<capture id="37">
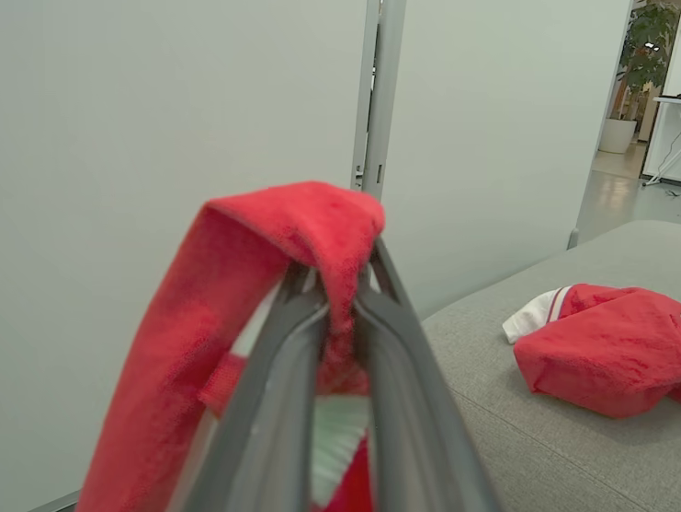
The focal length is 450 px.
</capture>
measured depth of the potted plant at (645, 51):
3764 mm
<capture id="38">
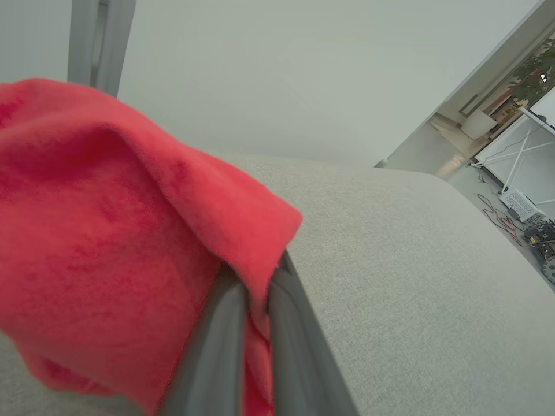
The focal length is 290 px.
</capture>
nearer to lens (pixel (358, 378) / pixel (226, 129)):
pixel (358, 378)
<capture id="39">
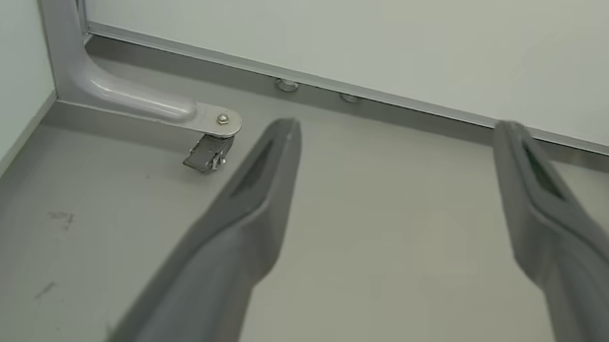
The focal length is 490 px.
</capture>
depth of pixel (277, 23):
631 mm
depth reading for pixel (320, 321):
565 mm
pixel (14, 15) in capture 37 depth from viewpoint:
377 mm
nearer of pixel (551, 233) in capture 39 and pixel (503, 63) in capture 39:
pixel (551, 233) in capture 39
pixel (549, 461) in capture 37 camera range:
436 mm
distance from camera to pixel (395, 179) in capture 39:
715 mm
